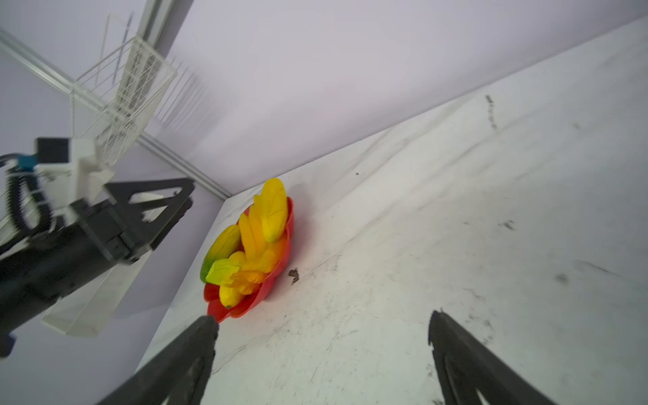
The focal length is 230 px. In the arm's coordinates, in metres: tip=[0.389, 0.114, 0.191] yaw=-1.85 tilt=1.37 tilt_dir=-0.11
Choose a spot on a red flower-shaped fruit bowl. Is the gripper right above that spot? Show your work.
Red flower-shaped fruit bowl: pixel (214, 305)
Spot straight below the gripper: (455, 393)
Gap right in the image: about -0.352 m
Gap up in the image: about 0.153 m
Image right, in the arm's axes = (cos(yaw), sin(yaw)) = (cos(-1.85), sin(-1.85)) = (-0.276, -0.961)
Image up, in the arm's axes = (-sin(yaw), cos(yaw)) = (0.961, -0.276)
Move = gap right * image right + gap up * image up = -0.352 * (-0.276, -0.961) + 0.153 * (0.961, -0.276) = (0.244, 0.296) m
New position = tip + move = (0.389, 0.114) + (0.244, 0.296) = (0.633, 0.410) m
Length of the move = sqrt(0.244^2 + 0.296^2) = 0.384 m
Lined up (within 0.02 m)? 0.384 >= 0.02, so no
